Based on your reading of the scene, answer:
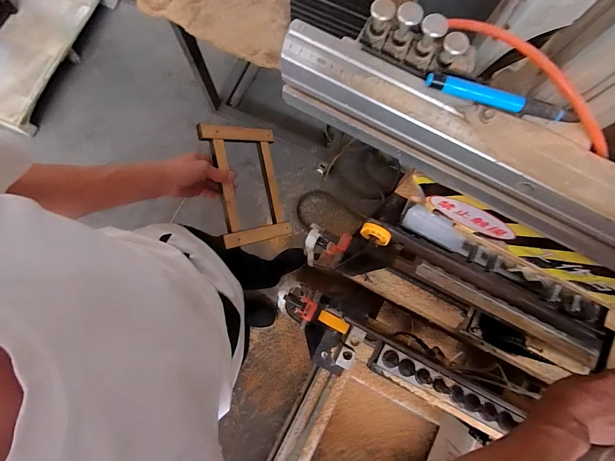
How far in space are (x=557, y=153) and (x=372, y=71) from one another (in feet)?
0.541

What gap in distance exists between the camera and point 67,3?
1.852 meters

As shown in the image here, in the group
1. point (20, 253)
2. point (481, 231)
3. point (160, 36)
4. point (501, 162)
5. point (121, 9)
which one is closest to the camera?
point (20, 253)

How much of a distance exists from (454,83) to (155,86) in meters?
1.913

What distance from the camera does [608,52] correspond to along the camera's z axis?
0.687 ft

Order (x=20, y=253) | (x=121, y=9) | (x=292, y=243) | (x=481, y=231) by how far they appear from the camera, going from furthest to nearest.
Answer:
(x=121, y=9) → (x=292, y=243) → (x=481, y=231) → (x=20, y=253)

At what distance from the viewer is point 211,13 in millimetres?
973

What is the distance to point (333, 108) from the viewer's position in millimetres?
318

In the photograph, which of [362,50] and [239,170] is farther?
[239,170]

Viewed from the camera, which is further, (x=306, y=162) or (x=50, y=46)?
(x=50, y=46)

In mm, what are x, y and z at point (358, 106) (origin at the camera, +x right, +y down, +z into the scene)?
(47, -115, 293)

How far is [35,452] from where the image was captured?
5.42 inches

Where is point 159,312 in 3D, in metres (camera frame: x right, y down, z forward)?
(-0.130, 0.072, 0.277)

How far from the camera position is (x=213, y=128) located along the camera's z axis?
1.975ft

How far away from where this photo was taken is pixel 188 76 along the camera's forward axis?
66.09 inches

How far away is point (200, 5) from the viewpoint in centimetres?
97.2

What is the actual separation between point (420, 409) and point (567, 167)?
1415 millimetres

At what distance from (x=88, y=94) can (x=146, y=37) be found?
18.17 inches

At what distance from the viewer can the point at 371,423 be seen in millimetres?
1417

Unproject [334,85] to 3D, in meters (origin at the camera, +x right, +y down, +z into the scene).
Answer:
(0.024, -0.130, 0.284)

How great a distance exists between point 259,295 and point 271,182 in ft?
2.873

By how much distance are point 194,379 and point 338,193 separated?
1.436 m

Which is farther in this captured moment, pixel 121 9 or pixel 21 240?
pixel 121 9
